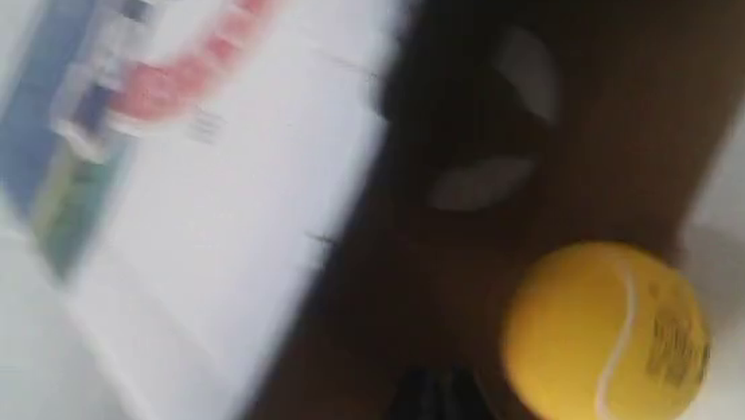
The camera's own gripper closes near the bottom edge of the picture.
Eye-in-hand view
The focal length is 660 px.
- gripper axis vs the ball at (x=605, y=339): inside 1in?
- no
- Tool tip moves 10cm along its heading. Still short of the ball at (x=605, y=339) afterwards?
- no
